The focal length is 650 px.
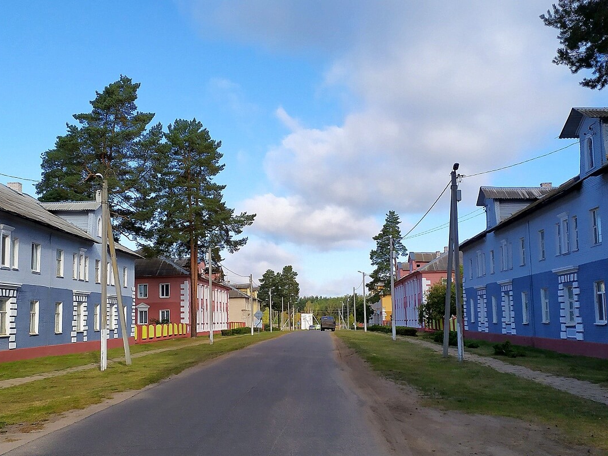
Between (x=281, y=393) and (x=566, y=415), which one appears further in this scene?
(x=281, y=393)

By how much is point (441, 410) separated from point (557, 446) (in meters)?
3.70

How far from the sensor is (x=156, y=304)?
6391 cm

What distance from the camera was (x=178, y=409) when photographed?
40.8 ft

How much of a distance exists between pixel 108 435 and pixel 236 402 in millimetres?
4091

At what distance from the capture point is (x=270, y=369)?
72.6 feet

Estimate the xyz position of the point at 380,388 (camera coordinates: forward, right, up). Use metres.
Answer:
(16.64, 1.96, -4.09)

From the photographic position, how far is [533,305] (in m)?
33.0

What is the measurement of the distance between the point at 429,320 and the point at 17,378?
41.9 m

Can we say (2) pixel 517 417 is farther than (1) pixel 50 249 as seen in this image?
No

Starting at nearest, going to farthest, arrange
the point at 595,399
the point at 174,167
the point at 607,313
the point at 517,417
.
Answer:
1. the point at 517,417
2. the point at 595,399
3. the point at 607,313
4. the point at 174,167

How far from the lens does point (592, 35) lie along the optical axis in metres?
12.1

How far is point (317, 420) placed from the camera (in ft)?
36.6

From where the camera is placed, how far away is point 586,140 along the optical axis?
84.5 feet

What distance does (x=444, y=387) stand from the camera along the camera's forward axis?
16361 millimetres

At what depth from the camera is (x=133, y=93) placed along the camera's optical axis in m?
49.5

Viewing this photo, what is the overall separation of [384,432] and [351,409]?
262 cm

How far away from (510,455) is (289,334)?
211 feet

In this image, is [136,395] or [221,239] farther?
[221,239]

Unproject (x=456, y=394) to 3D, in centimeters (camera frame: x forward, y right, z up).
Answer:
(1495, 348, -381)

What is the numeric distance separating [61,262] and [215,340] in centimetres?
2012

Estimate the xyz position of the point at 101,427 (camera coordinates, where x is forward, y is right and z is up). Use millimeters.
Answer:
(10423, -3285, -3232)

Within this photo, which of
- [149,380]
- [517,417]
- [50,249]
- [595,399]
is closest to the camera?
[517,417]
